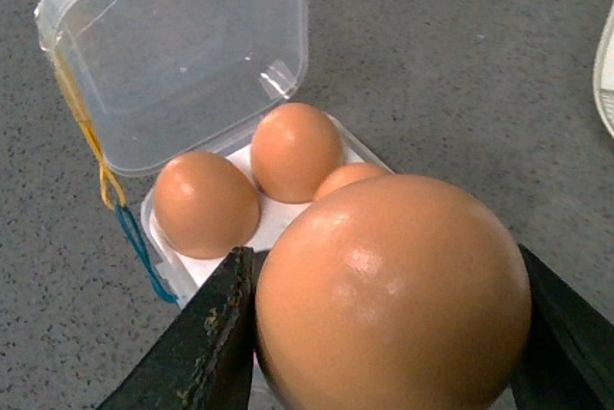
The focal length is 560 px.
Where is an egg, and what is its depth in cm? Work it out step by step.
Pixel: (393, 307)
Edge pixels: (297, 218), (486, 407)
Size in pixels = √((486 - 297)² + (407 - 218)²) = 267 px
Actual size ≈ 3.8 cm
Distance = focal length · actual size / size in pixels = 560 · 3.8 / 267 = 8.0 cm
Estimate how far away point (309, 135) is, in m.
0.240
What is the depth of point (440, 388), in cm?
7.3
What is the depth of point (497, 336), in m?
0.076
